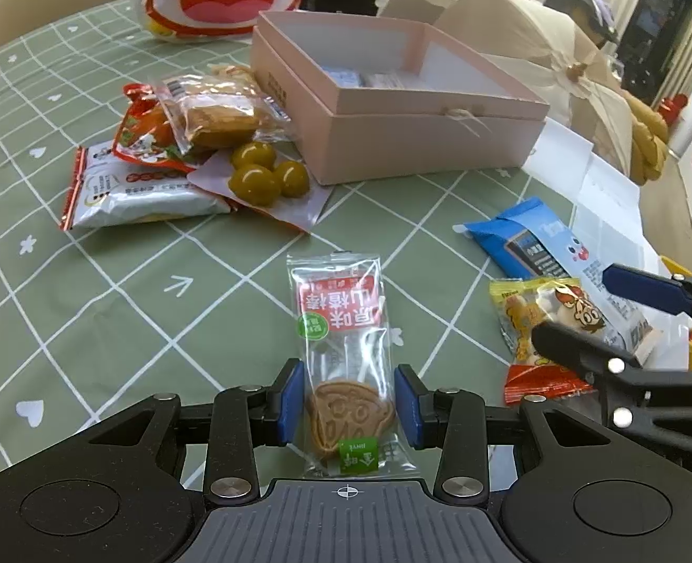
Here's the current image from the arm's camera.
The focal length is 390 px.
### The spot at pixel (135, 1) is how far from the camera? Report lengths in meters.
0.316 m

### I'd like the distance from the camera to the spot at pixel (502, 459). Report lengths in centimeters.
15.1 cm

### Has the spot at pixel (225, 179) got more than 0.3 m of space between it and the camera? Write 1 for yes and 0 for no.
0

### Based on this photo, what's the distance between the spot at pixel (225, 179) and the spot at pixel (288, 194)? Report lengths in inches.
1.6 in

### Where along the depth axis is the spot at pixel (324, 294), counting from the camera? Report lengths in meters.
0.163 m

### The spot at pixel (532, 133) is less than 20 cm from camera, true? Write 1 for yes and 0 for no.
0

